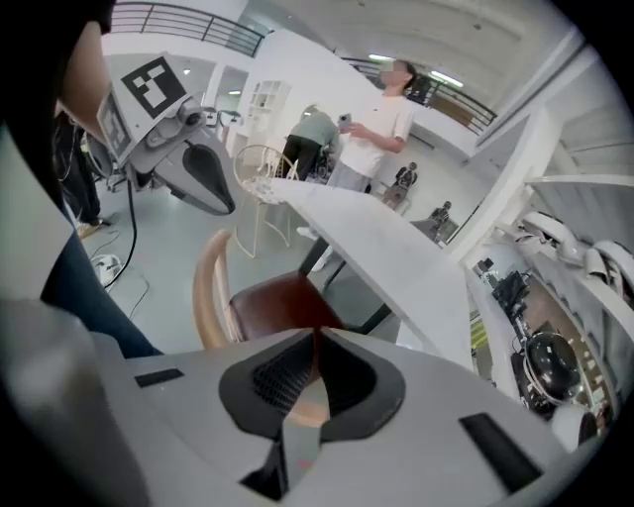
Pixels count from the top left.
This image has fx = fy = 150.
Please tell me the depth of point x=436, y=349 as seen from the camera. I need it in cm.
17.9 cm
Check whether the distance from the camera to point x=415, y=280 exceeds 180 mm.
yes
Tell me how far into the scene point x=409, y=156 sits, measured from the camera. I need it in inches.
130.0 in
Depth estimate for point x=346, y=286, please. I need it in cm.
129.0 cm
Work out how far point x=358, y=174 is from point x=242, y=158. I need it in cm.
305.4 cm
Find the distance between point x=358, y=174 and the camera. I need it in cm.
101.8 cm
